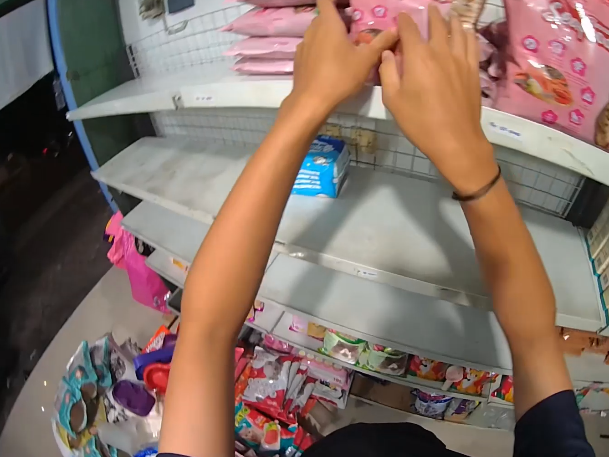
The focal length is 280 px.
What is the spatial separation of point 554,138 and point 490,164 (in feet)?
0.42

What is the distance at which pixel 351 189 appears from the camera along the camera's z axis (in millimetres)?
659

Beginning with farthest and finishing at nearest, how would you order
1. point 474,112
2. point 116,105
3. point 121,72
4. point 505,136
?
point 121,72
point 116,105
point 505,136
point 474,112

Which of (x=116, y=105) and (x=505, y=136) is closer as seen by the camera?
(x=505, y=136)

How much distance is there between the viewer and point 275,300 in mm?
797

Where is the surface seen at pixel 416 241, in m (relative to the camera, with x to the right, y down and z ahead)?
(0.213, 0.026, 0.504)

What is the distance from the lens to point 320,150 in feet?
1.99

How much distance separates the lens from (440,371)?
30.33 inches

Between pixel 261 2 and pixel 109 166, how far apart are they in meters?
0.90

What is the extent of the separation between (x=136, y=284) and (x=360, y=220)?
1881 mm

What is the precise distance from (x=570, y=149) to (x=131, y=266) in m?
2.24

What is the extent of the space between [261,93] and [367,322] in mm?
629

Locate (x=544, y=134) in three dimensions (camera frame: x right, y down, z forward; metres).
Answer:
(0.259, -0.104, 0.207)

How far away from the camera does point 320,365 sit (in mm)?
1226

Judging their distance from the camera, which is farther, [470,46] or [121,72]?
[121,72]

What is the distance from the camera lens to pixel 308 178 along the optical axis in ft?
2.02

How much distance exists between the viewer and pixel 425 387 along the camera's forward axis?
0.82 m

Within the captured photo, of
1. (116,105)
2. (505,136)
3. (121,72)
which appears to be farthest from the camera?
(121,72)

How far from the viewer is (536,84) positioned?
17.5 cm

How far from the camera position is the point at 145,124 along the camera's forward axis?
1.18 meters

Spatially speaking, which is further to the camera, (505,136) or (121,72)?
(121,72)

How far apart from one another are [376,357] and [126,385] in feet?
3.39

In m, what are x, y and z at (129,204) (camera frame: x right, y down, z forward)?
(-0.939, -0.127, 1.279)
